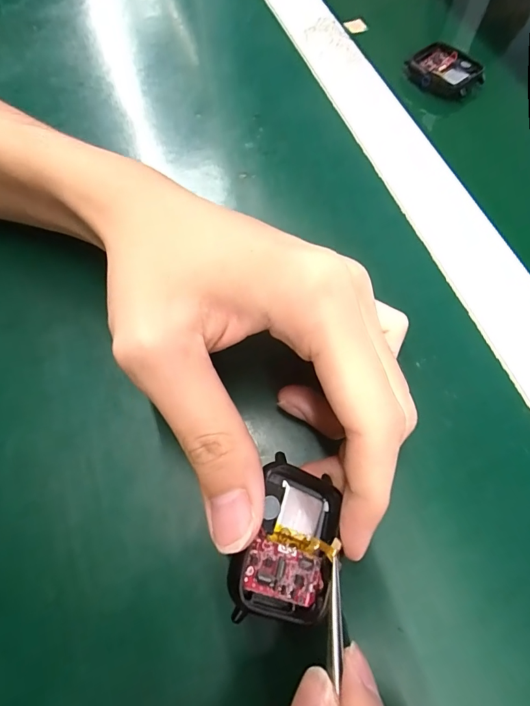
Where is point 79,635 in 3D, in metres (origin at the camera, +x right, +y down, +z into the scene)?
(-0.067, 0.102, 0.143)

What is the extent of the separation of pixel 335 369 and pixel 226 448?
0.131 feet

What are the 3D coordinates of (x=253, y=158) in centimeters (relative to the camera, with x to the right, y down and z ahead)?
(-0.7, -11.8, 24.1)

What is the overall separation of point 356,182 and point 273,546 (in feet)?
0.654

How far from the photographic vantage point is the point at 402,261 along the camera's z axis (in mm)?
207

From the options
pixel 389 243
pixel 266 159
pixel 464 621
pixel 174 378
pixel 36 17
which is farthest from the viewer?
pixel 36 17

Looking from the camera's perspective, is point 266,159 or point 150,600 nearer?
point 150,600

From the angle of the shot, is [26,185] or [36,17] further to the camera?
[36,17]

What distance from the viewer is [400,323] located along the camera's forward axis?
17.1cm

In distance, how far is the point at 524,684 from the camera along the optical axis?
13.4 centimetres

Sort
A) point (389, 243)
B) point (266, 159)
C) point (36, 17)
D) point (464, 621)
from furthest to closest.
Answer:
point (36, 17), point (266, 159), point (389, 243), point (464, 621)

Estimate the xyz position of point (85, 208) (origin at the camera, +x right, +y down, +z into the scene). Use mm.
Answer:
(-69, -56, 153)

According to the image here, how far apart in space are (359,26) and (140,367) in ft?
1.085

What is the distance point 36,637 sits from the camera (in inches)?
5.60

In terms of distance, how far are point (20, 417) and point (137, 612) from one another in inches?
3.76

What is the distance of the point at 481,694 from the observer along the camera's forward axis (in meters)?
0.132

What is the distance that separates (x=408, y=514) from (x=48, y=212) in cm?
19.7

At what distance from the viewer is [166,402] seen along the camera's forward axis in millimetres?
119

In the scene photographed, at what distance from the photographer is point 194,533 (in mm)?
155

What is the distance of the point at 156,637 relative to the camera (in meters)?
0.143

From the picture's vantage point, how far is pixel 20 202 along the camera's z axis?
7.00 inches

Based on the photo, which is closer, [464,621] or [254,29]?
[464,621]

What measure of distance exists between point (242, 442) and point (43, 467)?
99 mm
